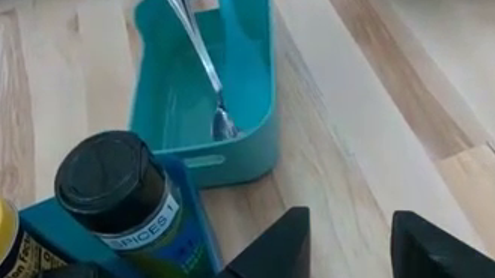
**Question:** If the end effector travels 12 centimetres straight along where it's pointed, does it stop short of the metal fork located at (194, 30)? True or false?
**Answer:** true

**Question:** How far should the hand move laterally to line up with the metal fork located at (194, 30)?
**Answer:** 9.4 centimetres left

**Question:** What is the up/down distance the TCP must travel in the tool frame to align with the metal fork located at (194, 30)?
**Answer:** 0.8 centimetres up

